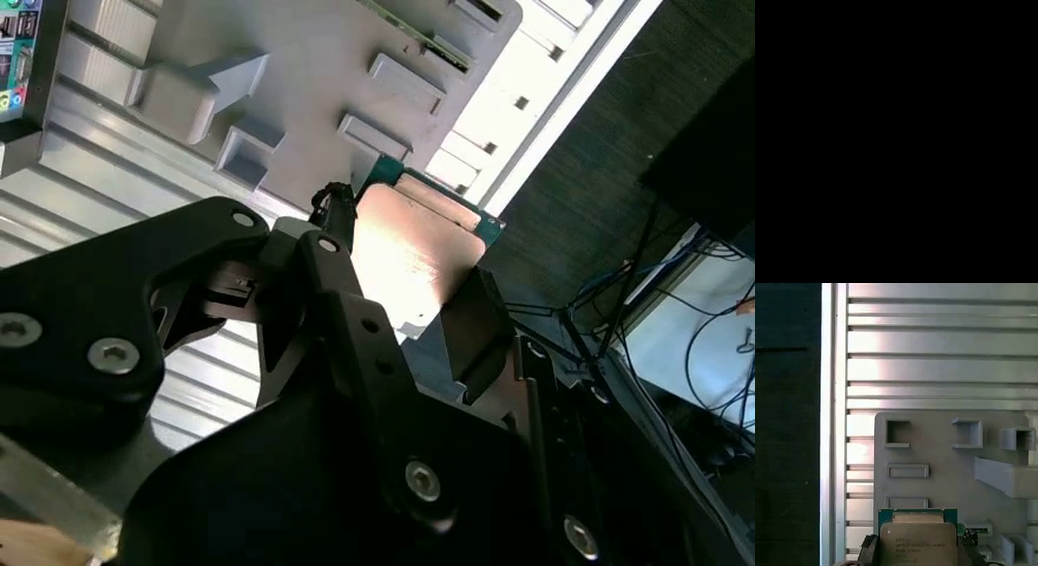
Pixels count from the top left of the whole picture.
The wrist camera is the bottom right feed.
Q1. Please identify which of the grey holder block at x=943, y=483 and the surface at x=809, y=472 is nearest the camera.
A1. grey holder block at x=943, y=483

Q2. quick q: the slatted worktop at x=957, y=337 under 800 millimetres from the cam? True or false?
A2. True.

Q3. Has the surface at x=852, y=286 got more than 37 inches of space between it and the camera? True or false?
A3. False.

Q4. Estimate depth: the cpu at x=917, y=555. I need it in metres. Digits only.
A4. 0.148

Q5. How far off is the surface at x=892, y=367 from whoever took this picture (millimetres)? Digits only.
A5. 395

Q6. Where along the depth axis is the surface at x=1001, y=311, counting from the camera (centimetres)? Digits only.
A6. 39.7

